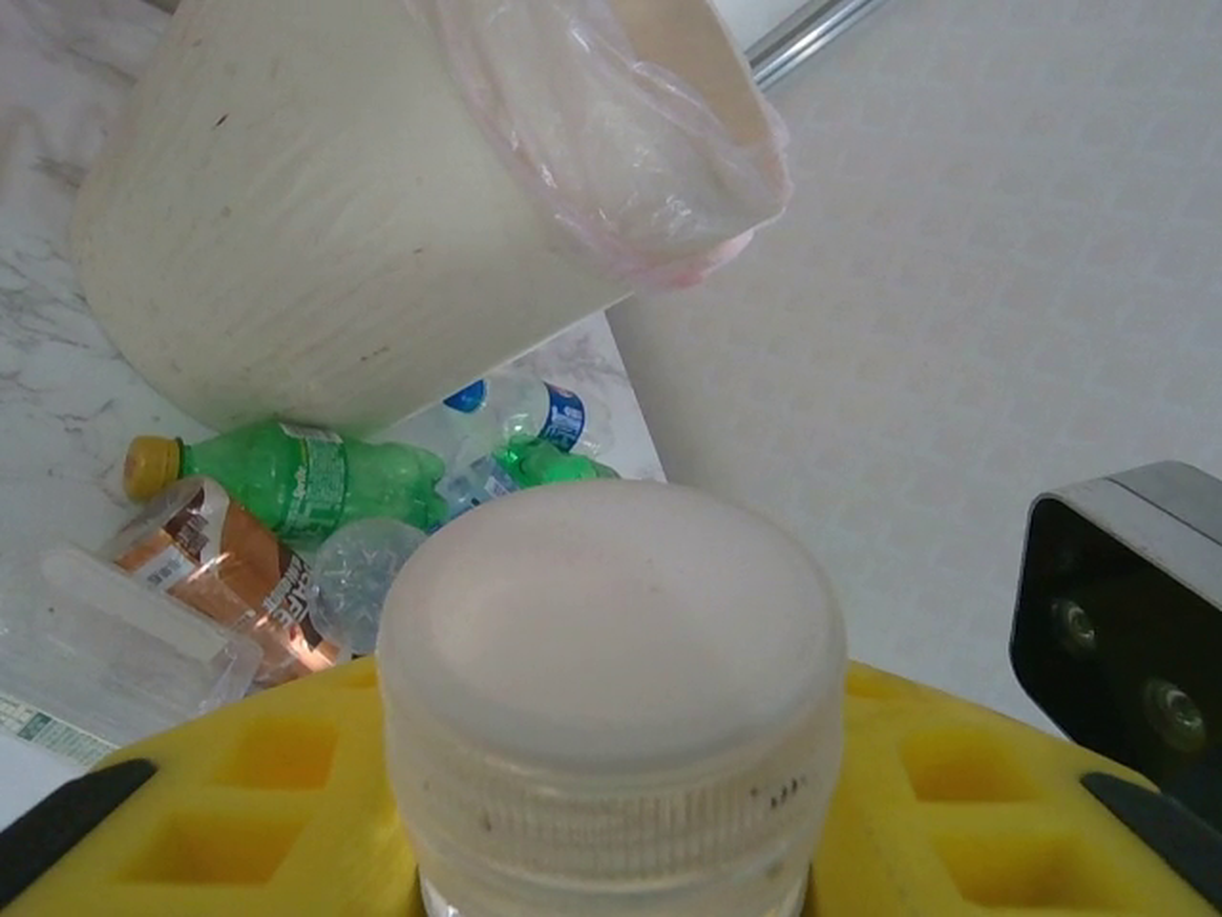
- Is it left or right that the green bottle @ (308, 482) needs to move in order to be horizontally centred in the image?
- right
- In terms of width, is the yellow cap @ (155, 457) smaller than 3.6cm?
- yes
